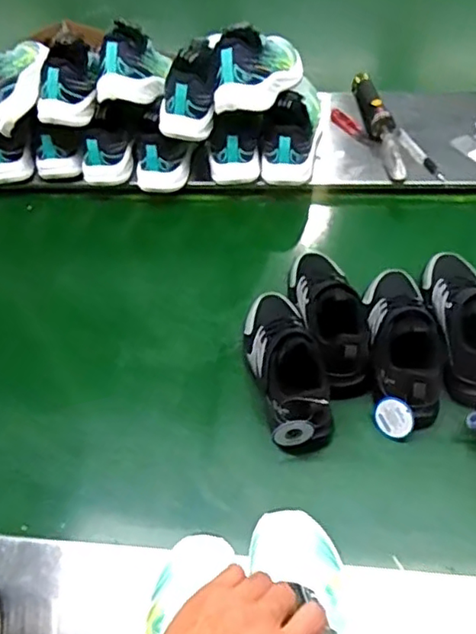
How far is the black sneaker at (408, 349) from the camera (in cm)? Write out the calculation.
Edges: (397, 269), (414, 429)
Actual span across the line of sight ~ 19.6 cm
Span in the image = sqrt((414 - 397)**2 + (429 - 269)**2) = 161 px
Focal length ~ 600 px
Distance from the camera = focal length * actual span / span in the image = 600 * 19.6 / 161 = 73.0 cm
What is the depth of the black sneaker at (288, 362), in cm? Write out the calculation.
Edges: (261, 294), (314, 449)
Actual span across the line of sight ~ 19.8 cm
Span in the image = sqrt((314 - 261)**2 + (449 - 294)**2) = 164 px
Distance from the camera = focal length * actual span / span in the image = 600 * 19.8 / 164 = 72.4 cm
